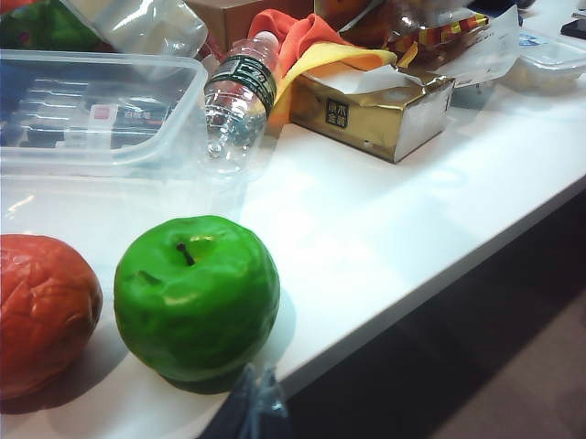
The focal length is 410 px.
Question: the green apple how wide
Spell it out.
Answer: seven centimetres

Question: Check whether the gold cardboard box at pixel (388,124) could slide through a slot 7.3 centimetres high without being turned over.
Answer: yes

